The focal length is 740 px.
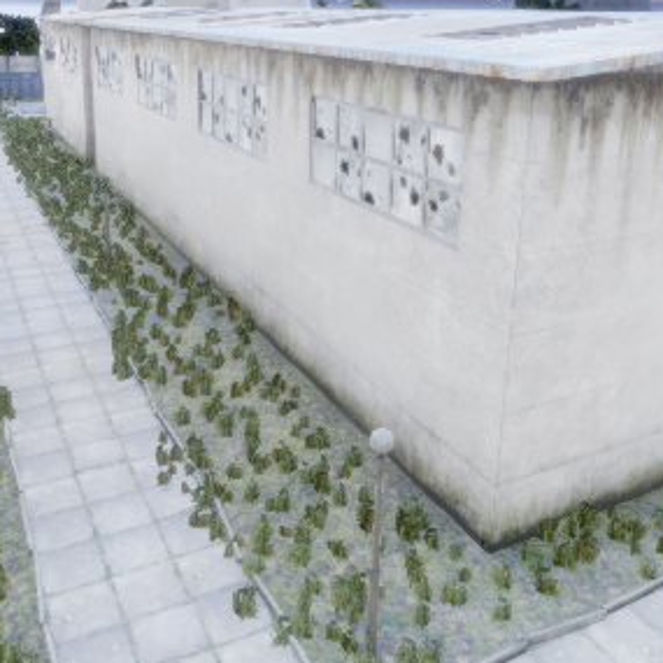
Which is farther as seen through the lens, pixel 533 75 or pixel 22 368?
pixel 22 368

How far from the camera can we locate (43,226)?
30.0 meters

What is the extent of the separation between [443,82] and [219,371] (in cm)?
992

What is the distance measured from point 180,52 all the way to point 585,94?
55.4 ft

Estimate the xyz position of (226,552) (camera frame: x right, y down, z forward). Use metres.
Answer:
(-1.74, 3.49, 13.08)

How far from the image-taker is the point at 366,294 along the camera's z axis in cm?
1557

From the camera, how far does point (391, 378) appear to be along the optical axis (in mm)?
15258

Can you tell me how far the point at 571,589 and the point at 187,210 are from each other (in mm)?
17646

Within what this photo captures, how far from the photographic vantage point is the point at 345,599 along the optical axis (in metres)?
12.2

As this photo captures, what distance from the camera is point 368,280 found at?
50.4ft

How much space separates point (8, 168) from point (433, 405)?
3400 cm

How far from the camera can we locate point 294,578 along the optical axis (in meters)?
12.8

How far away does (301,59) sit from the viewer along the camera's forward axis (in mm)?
16274

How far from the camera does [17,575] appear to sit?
41.4ft

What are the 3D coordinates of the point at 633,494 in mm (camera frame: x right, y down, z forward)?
(5693, 2913, 14991)

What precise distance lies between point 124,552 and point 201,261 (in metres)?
13.4

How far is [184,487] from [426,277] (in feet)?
19.4

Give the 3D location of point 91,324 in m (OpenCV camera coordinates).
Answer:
(-6.85, -0.33, 21.41)

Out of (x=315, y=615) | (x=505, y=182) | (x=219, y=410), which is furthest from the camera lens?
(x=219, y=410)

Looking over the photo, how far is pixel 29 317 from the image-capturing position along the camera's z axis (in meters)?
21.7

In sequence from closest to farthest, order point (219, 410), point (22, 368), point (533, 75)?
point (533, 75)
point (219, 410)
point (22, 368)

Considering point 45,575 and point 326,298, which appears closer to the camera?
point 45,575

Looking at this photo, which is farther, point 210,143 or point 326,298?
point 210,143
